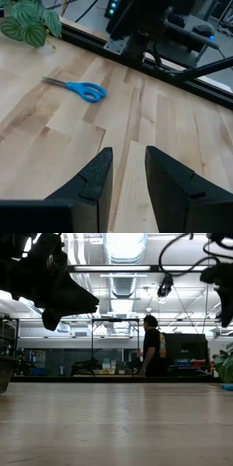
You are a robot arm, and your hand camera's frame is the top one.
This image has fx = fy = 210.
forward gap from the gripper tips along the tool axis to the scissors at (85, 91) - 0.299 meters
the scissors at (85, 91) left-right relation to gripper - left
